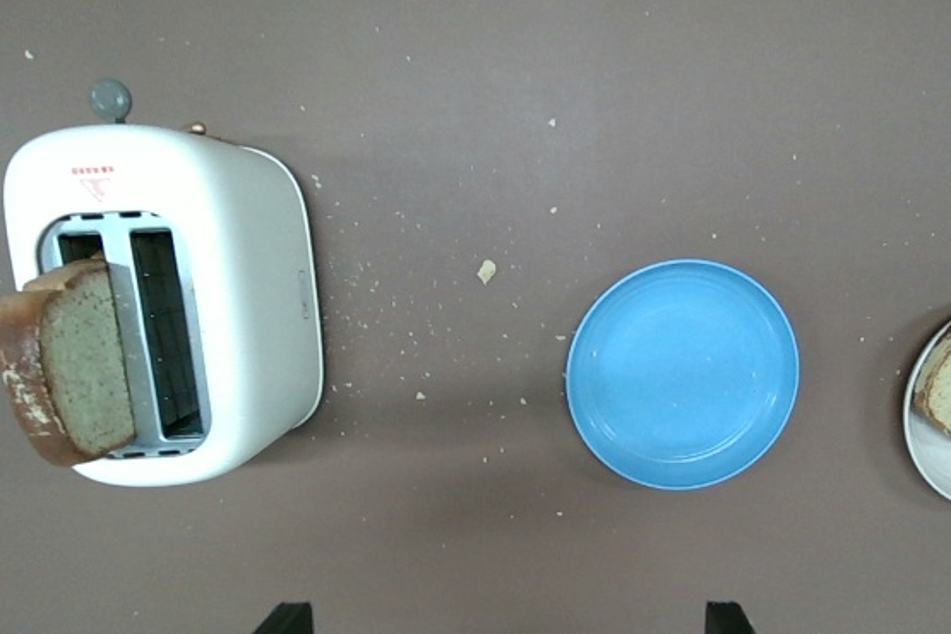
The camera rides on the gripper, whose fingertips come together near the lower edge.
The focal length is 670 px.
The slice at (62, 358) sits 31.6 centimetres from the gripper's fingertips.
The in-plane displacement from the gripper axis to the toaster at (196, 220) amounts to 20.3 centimetres left and 12.8 centimetres up.
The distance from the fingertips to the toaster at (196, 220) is 34.0 centimetres.
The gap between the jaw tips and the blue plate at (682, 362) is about 43.8 centimetres.
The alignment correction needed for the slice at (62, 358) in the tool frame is 24.9 centimetres left and 5.0 centimetres up.
